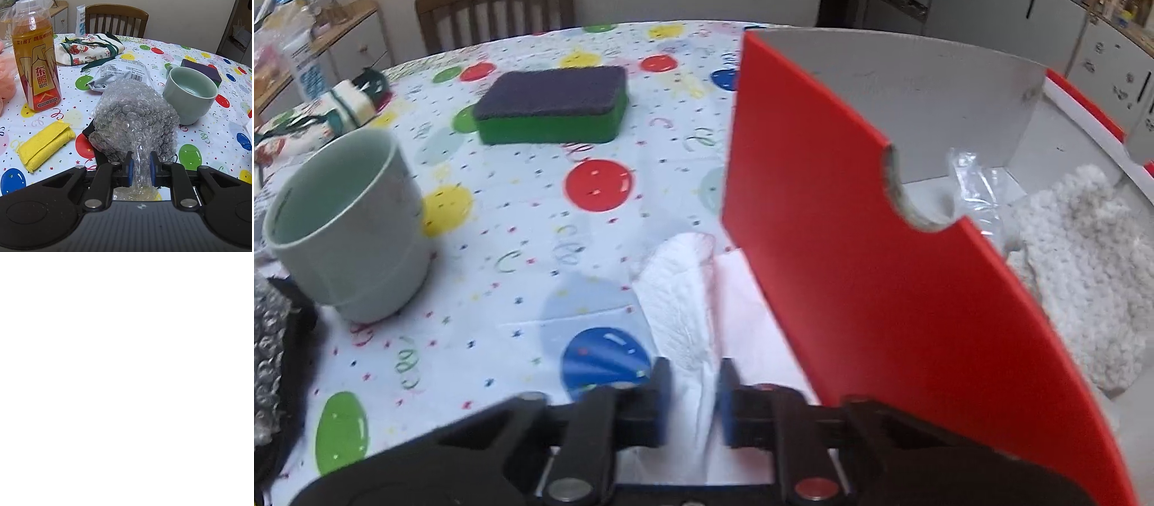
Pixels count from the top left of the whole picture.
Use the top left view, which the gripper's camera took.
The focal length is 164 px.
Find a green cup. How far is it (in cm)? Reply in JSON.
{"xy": [189, 94], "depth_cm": 21.7}
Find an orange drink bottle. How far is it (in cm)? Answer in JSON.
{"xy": [35, 58], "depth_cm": 17.4}
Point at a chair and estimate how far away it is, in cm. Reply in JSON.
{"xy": [117, 10], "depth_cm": 90.6}
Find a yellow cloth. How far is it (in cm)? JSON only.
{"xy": [45, 143], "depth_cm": 18.1}
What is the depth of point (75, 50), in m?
0.336
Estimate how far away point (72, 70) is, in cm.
33.0
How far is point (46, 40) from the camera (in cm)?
17.3
